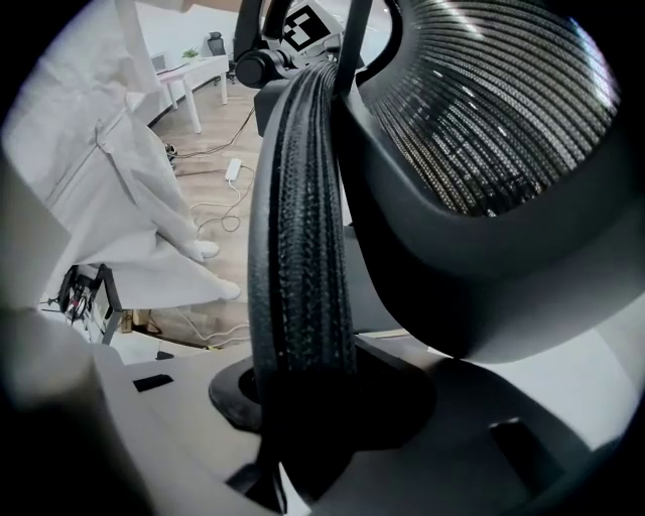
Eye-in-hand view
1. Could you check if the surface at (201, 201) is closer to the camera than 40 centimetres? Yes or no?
No.
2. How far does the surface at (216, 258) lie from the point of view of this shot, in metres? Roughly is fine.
0.84 metres.
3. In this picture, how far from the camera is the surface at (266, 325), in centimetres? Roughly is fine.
5 centimetres.
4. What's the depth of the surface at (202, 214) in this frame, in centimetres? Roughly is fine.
89 centimetres.
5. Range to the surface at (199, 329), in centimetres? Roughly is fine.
68 centimetres.
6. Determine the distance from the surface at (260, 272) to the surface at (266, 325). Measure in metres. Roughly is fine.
0.02 metres.
